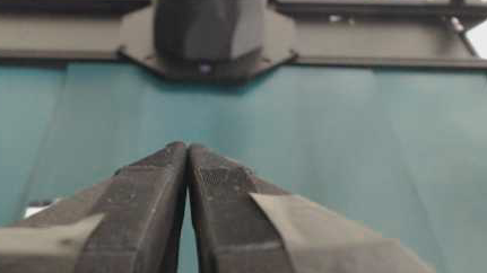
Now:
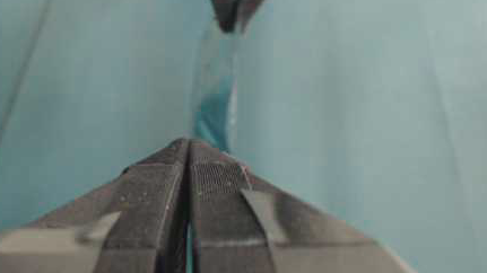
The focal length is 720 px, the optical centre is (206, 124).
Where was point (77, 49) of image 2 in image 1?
[71, 179]
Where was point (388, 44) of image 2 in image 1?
[362, 149]
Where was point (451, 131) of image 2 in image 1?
[431, 219]
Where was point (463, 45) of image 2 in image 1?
[434, 144]
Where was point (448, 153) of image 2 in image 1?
[431, 239]
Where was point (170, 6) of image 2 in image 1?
[156, 135]
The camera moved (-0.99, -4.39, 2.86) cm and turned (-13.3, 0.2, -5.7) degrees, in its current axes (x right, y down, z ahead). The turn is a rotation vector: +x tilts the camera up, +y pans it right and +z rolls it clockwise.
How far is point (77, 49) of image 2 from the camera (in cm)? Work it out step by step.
Match in image 1: (71, 179)
Lens distortion: small
Corrected for the turn = (71, 179) rotated by (13.3, -0.2, 5.7) degrees = (70, -3)
Disparity in y = -3 - 49 = -52 px
Pixels from centre = -3 - 124 = -127 px
Depth = (focal length · move down - pixels from centre · move ahead) / disparity = (720 · (-4.39) - (-127) · 2.86) / (-52) = (-3160.8 - (-363.22)) / (-52) = -2797.58 / (-52) = 53.8 cm
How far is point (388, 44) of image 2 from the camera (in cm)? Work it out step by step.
Match in image 1: (362, 149)
Lens distortion: small
Corrected for the turn = (362, 149) rotated by (13.3, -0.2, 5.7) degrees = (367, -4)
Disparity in y = -4 - 44 = -48 px
Pixels from centre = -4 - 124 = -128 px
Depth = (focal length · move down - pixels from centre · move ahead) / disparity = (720 · (-4.39) - (-128) · 2.86) / (-48) = (-3160.8 - (-366.08)) / (-48) = -2794.72 / (-48) = 58.2 cm
